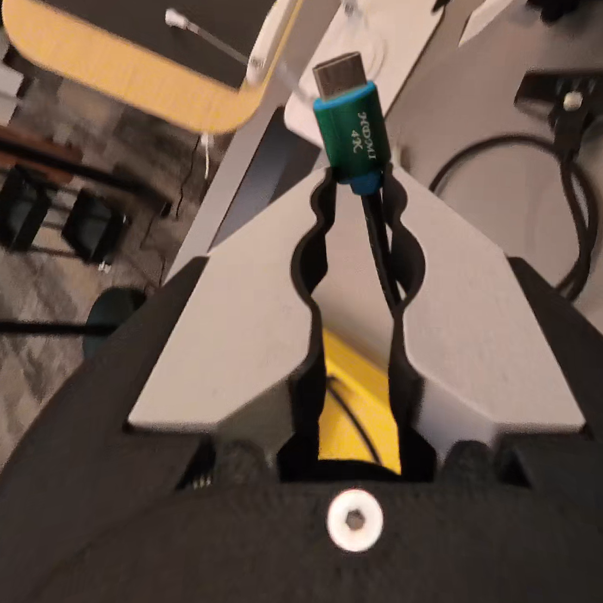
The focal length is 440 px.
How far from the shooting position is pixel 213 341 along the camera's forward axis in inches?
3.18

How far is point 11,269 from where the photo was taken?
2966 mm

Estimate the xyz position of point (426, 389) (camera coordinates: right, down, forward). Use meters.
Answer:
(0.020, 0.013, 0.070)

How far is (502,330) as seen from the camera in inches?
2.96

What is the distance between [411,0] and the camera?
0.468m

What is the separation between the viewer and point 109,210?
2086 mm

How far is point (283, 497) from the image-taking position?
0.057 metres

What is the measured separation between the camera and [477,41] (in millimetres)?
416

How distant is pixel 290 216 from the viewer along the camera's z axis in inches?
4.19

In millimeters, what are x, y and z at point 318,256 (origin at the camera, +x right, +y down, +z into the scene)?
(5, -12, 105)

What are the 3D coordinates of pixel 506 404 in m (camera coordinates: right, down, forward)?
(0.031, 0.015, 0.066)

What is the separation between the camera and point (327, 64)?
4.40 inches
